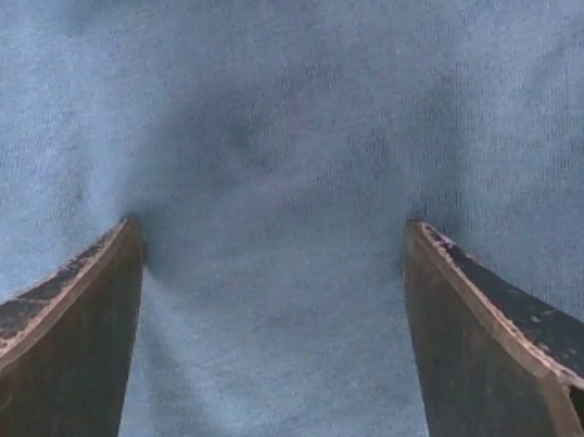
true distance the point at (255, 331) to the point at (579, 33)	8.5 cm
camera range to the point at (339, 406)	15.2 cm
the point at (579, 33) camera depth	13.0 cm
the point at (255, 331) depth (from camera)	14.9 cm
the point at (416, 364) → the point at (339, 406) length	2.1 cm
